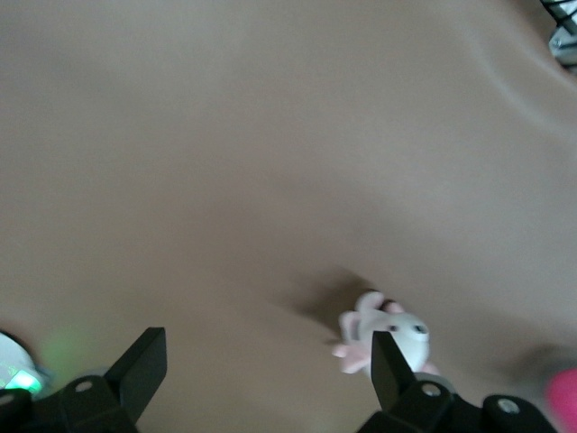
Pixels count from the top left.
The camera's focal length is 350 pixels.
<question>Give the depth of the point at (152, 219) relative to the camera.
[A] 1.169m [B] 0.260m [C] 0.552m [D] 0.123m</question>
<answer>C</answer>
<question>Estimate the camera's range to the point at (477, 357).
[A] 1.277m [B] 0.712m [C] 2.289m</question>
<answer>B</answer>
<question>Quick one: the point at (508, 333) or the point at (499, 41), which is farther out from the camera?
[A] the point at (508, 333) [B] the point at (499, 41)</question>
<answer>A</answer>
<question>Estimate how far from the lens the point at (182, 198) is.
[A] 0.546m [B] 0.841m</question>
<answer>A</answer>
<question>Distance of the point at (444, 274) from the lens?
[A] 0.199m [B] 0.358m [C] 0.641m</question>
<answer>C</answer>
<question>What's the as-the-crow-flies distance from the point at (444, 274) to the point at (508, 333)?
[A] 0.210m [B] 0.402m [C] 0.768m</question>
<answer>A</answer>
